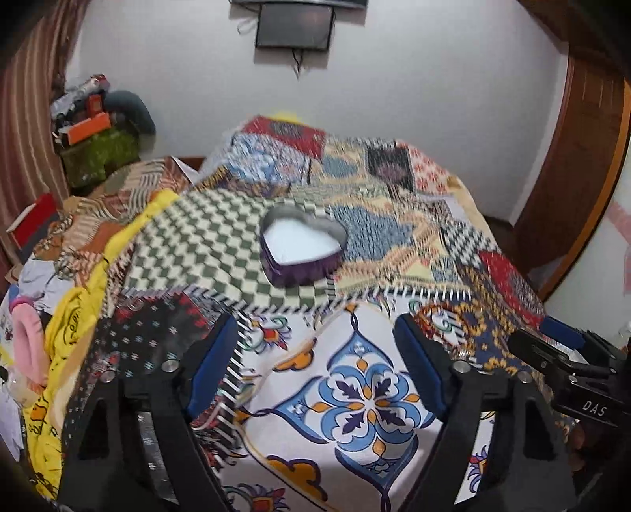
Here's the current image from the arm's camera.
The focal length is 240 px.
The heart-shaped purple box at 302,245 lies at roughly 27 cm from the camera.
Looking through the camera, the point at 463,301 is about 23 cm away.
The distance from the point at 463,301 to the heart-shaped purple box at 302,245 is 19 cm.
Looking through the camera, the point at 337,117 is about 129 cm away.
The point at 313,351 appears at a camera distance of 17 cm.
